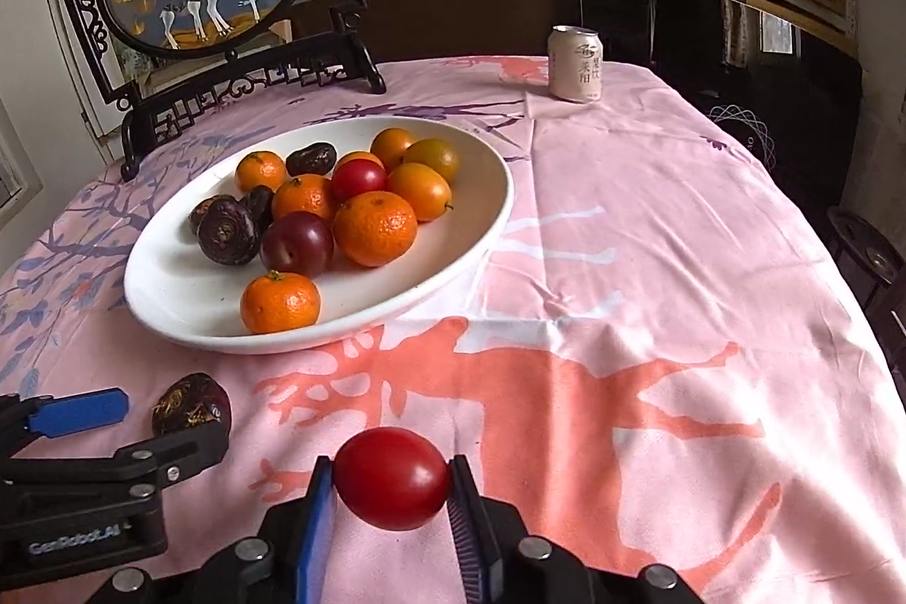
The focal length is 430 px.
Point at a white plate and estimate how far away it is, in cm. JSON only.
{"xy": [187, 297], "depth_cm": 24.4}
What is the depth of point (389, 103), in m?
0.435
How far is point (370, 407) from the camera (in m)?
0.184
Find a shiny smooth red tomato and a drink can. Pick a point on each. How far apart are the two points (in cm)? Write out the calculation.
Shiny smooth red tomato: at (391, 476), depth ≈ 10.7 cm
Drink can: at (575, 51), depth ≈ 34.3 cm
Offset in the image plane ≈ 41.8 cm
Depth offset = 34.3 - 10.7 = 23.6 cm
Total distance = sqrt(offset in the image plane^2 + depth offset^2) = sqrt(41.8^2 + 23.6^2) = 48.0 cm
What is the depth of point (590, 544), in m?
0.130
